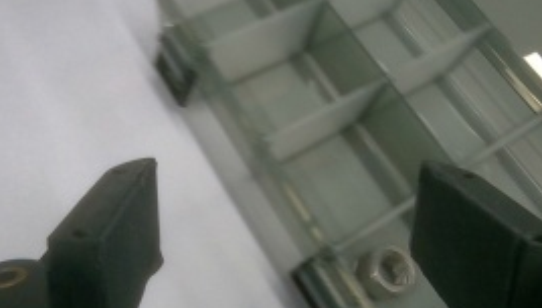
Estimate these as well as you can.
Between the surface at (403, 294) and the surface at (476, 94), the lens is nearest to the surface at (403, 294).
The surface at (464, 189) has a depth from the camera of 86 mm.
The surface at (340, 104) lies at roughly 182 mm from the camera.
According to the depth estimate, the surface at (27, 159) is 192 mm from the camera.
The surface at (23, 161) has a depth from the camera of 191 mm.
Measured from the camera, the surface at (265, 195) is 194 mm away.
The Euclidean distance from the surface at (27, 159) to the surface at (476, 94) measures 231 mm.
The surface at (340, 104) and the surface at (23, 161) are 142 mm apart.
